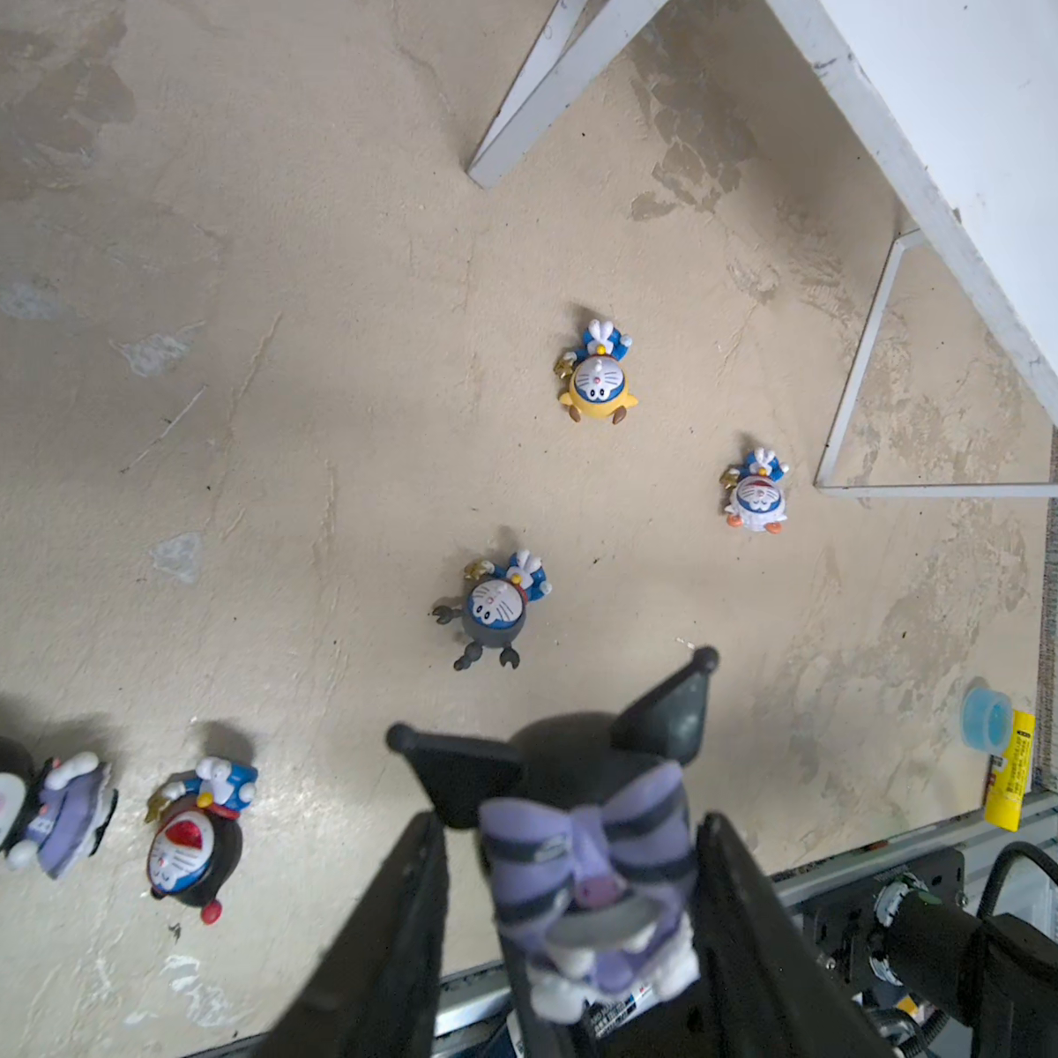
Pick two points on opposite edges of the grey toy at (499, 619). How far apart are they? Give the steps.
Actual size ≈ 5.0 cm
Edges: (477, 562), (517, 665)
Size in the image = √((517 − 477)² + (665 − 562)²) = 110 px
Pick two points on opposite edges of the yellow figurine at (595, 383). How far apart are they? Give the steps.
Actual size ≈ 4.5 cm
Edges: (590, 325), (599, 417)
Size in the image = √((599 − 590)² + (417 − 325)²) = 92 px
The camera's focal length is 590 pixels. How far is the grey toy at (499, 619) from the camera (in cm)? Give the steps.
Depth = focal length × actual size ÷ size in the image = 590 × 5.0 ÷ 110 = 26.8 cm
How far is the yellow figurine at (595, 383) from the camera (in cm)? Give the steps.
Depth = focal length × actual size ÷ size in the image = 590 × 4.5 ÷ 92 = 28.9 cm
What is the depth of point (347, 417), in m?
0.250
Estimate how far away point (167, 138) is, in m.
0.217
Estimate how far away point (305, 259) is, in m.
0.241
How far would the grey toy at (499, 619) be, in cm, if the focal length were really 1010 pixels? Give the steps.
Depth = focal length × actual size ÷ size in the image = 1010 × 5.0 ÷ 110 = 45.9 cm
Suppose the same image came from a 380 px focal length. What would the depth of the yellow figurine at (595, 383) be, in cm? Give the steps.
Depth = focal length × actual size ÷ size in the image = 380 × 4.5 ÷ 92 = 18.6 cm
